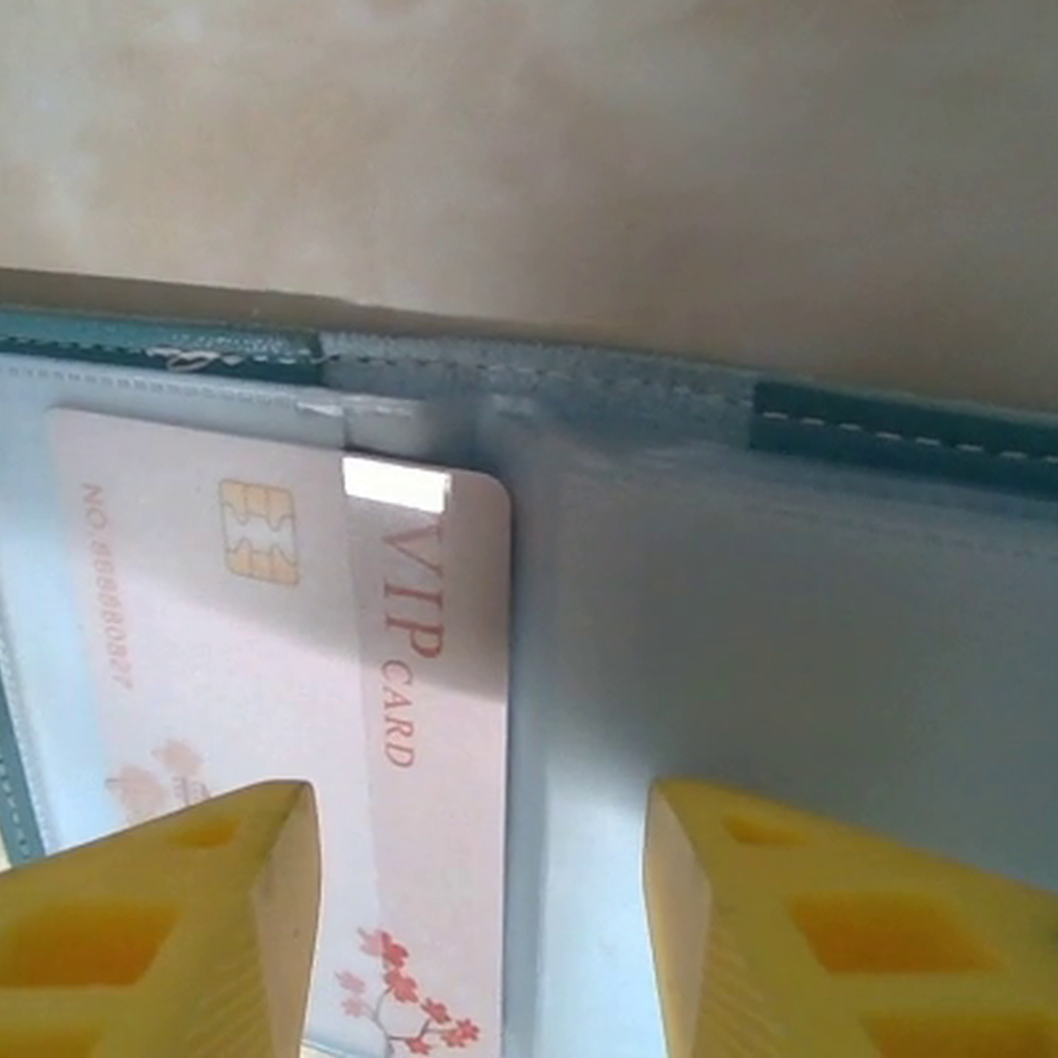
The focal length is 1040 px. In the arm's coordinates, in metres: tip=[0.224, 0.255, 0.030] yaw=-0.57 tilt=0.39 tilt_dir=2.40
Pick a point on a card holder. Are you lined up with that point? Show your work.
Card holder: at (1017, 643)
Going straight down, the gripper lands at: (539, 725)
Gap right in the image ≈ 0.042 m
Gap up in the image ≈ 0.018 m
Image right, in the arm's axes = (cos(yaw), sin(yaw)) = (cos(-0.57), sin(-0.57)) = (0.842, -0.540)
Image up, in the arm's axes = (-sin(yaw), cos(yaw)) = (0.540, 0.842)
Move = gap right × image right + gap up × image up = 0.042 × (0.842, -0.540) + 0.018 × (0.540, 0.842) = (0.045, -0.008) m
Target = tip + move = (0.224, 0.255) + (0.045, -0.008) = (0.269, 0.247) m
Length of the move = √(0.045² + (-0.008)²) = 0.046 m
Lined up (within 0.02 m)? 0.046 ≥ 0.02, so no
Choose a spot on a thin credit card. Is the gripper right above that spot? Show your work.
Thin credit card: at (293, 609)
Going straight down, the gripper lands at: (539, 725)
Gap right in the image ≈ -0.028 m
Gap up in the image ≈ 0.008 m
Image right, in the arm's axes = (cos(yaw), sin(yaw)) = (cos(-0.57), sin(-0.57)) = (0.842, -0.540)
Image up, in the arm's axes = (-sin(yaw), cos(yaw)) = (0.540, 0.842)
Move = gap right × image right + gap up × image up = -0.028 × (0.842, -0.540) + 0.008 × (0.540, 0.842) = (-0.019, 0.022) m
Target = tip + move = (0.224, 0.255) + (-0.019, 0.022) = (0.205, 0.277) m
Length of the move = √((-0.019)² + 0.022²) = 0.029 m
Lined up (within 0.02 m)? 0.029 ≥ 0.02, so no
